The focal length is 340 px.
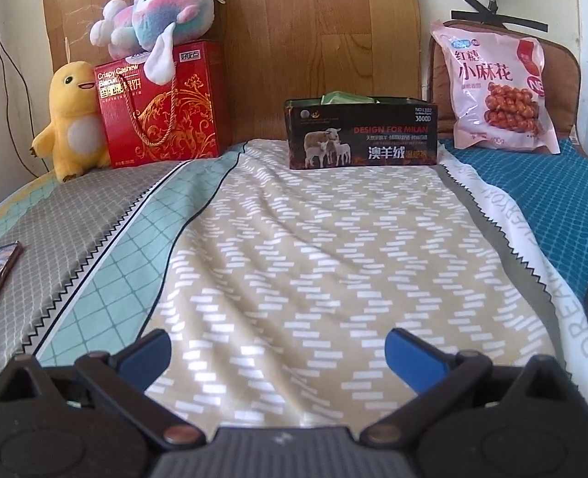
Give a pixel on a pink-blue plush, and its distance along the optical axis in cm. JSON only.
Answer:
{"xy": [157, 14], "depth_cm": 39.2}

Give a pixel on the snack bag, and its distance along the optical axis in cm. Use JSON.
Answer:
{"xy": [499, 88], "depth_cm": 44.5}

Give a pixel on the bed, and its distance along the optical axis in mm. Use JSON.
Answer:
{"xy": [311, 258], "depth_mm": 260}

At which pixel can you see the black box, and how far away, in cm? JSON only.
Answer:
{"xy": [361, 133], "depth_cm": 41.6}

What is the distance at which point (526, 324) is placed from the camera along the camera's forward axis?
0.176 metres

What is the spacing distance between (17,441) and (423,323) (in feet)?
0.673

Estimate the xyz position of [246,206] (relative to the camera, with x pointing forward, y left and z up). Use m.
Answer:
(0.347, 0.048, 0.033)

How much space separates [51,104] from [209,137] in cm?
31.2

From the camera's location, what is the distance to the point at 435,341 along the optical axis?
0.183m

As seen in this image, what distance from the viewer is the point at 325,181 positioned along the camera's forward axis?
0.392 m

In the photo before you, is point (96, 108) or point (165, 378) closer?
point (165, 378)

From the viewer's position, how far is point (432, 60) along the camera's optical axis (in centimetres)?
53.0

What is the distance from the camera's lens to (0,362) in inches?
6.73

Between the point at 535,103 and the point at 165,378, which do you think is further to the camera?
the point at 535,103

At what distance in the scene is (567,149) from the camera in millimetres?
479

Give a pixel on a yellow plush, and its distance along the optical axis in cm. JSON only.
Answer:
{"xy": [72, 120], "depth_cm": 48.3}

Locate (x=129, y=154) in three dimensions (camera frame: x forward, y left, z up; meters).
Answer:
(0.538, 0.286, 0.151)

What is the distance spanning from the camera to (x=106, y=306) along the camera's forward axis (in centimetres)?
22.9

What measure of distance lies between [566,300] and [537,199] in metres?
0.183

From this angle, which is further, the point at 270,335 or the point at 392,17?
the point at 392,17

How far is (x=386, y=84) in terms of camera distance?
1.867ft

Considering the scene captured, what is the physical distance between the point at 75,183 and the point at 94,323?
14.71 inches
